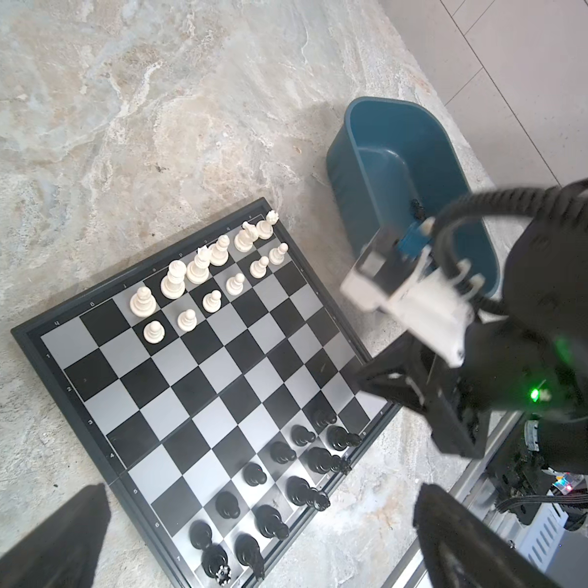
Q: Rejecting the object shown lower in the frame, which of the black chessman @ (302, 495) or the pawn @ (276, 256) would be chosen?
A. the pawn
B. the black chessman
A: A
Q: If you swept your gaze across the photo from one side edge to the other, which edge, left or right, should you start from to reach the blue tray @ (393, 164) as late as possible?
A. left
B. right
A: A
